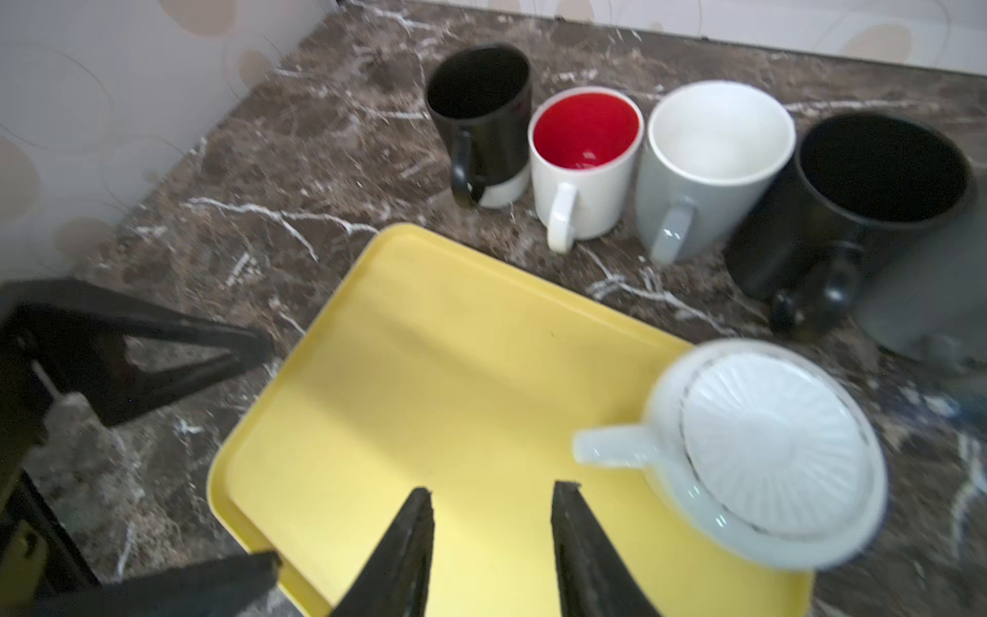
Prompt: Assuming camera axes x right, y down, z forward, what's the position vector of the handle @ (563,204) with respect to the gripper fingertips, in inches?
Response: (2.1, -4.7, 6.3)

